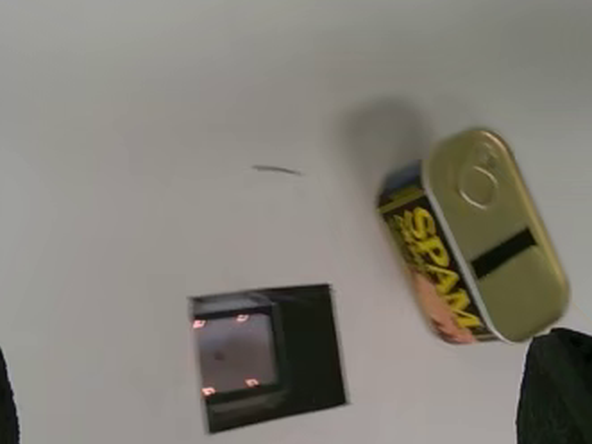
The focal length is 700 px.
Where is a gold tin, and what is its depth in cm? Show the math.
Pixel: (460, 213)
Opposite edges: (432, 153), (515, 341)
Size in the image = √((515 − 432)² + (341 − 153)²) = 206 px
Real size ≈ 9.6 cm
Distance from the camera = focal length × real size / size in the image = 700 × 9.6 / 206 = 32.6 cm
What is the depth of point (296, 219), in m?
0.345
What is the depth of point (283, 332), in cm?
33.5
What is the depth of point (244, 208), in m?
0.334
